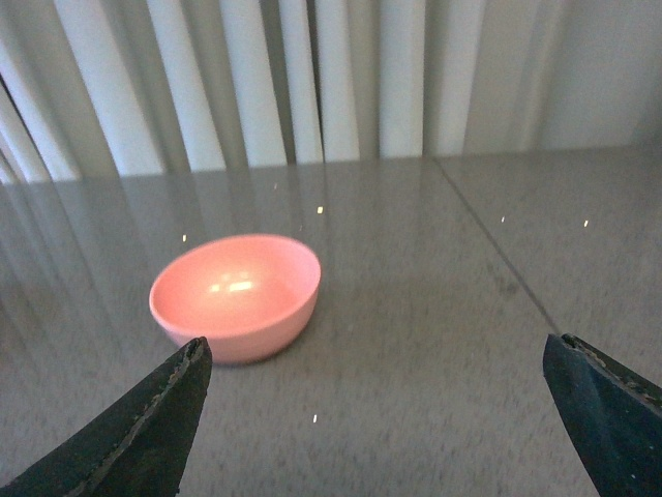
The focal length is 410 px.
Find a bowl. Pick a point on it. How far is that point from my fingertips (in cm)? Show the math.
Where the fingertips would meet: at (363, 346), depth ≈ 10.0 cm
Bowl: at (236, 295), depth ≈ 38.7 cm
Ahead = object depth - fingertip depth = 38.7 - 10.0 = 28.7 cm
Right of the fingertips ≈ -9.7 cm
Down from the fingertips ≈ 1.7 cm
Distance = √(ahead² + right² + down²) = √(28.7² + (-9.7)² + 1.7²) = 30.3 cm
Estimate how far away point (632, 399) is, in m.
0.07
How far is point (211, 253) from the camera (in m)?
0.38
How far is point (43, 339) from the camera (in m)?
0.36
